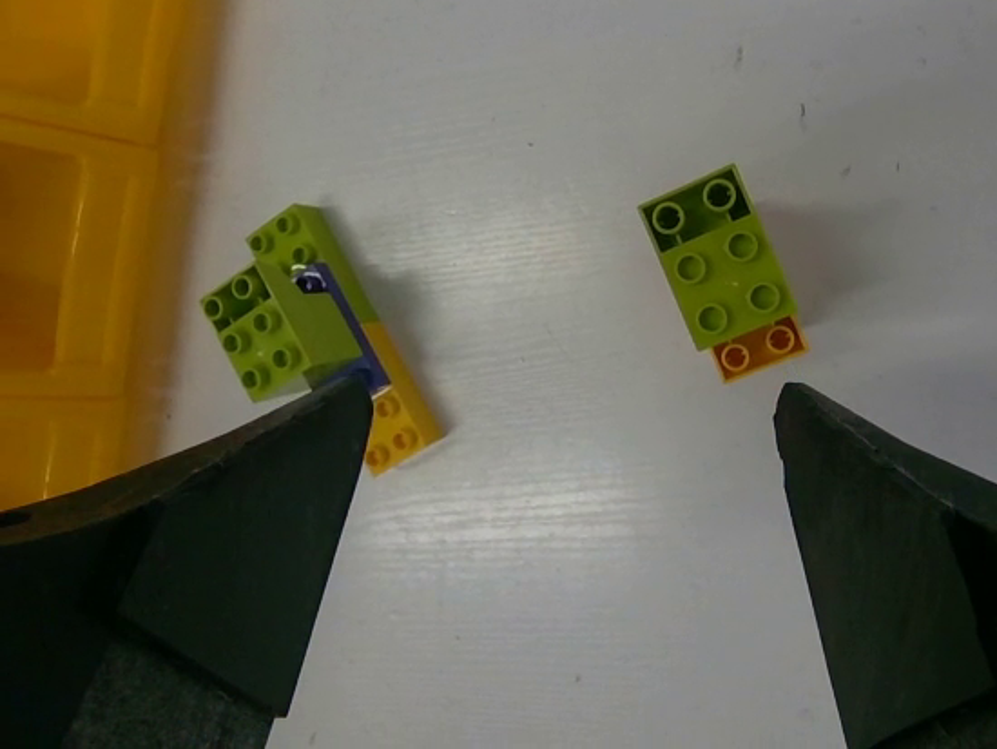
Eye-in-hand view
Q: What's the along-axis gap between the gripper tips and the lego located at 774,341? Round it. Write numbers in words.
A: seven centimetres
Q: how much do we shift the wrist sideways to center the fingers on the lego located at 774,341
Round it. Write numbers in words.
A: seven centimetres to the right
